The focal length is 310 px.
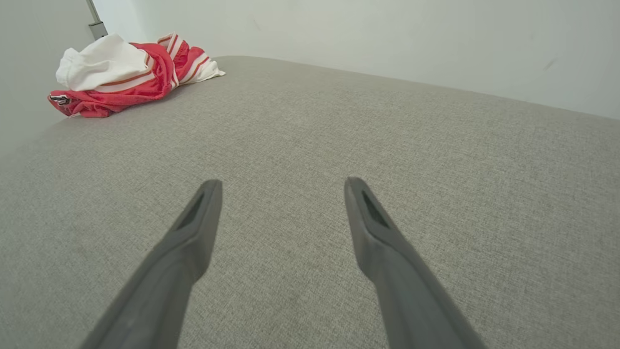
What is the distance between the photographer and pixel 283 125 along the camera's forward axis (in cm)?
31.1

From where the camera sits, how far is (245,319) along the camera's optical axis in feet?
0.554

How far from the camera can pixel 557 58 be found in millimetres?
440

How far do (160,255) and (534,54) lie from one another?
0.564 metres

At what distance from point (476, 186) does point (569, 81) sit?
1.222 feet

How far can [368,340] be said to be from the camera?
0.499ft

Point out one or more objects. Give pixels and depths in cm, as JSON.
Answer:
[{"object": "garment", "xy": [125, 73], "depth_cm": 38.3}]

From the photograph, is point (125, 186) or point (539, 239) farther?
point (125, 186)

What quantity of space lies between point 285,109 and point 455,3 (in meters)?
0.347

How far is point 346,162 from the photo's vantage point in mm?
252

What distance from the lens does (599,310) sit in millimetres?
148

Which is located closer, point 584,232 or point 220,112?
point 584,232

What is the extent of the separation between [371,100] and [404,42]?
0.276 meters

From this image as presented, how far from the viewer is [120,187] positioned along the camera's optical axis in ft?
0.893

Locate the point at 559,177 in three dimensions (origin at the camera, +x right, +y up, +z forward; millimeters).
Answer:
(177, -2, 219)

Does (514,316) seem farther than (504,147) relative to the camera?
No

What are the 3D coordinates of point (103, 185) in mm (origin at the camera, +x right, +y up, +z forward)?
(-199, -10, 280)

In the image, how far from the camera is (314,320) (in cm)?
16.3
